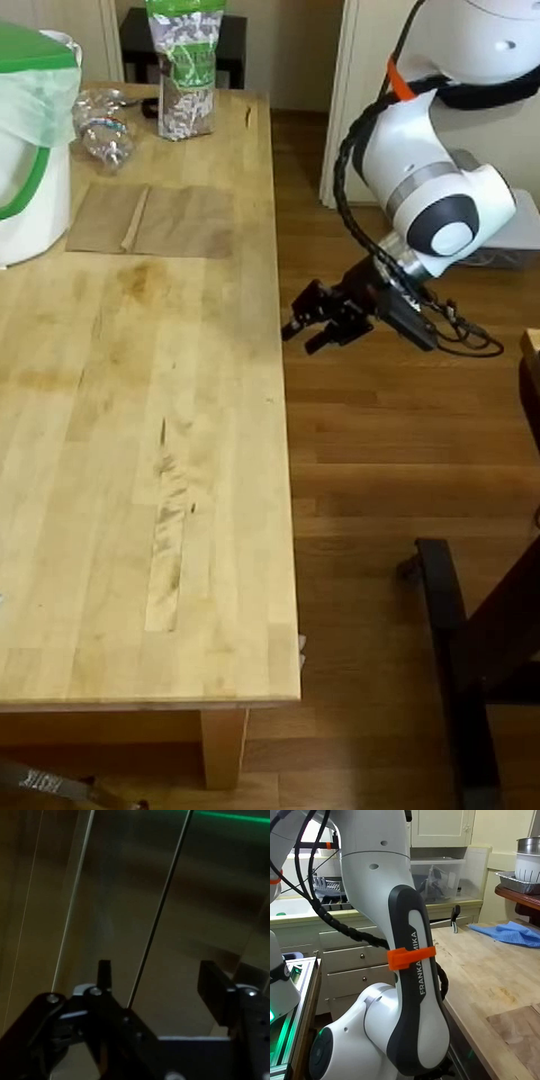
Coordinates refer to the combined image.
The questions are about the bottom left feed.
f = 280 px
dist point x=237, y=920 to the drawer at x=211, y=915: 0.8 inches.
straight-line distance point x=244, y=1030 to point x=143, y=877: 7.3 inches.
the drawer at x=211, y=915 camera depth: 8.4 inches.
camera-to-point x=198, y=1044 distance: 3.8 inches.
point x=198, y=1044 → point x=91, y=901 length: 8.7 inches.
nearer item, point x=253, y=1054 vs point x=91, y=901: Point x=253, y=1054.
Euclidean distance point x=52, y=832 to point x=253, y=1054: 13.5 inches.
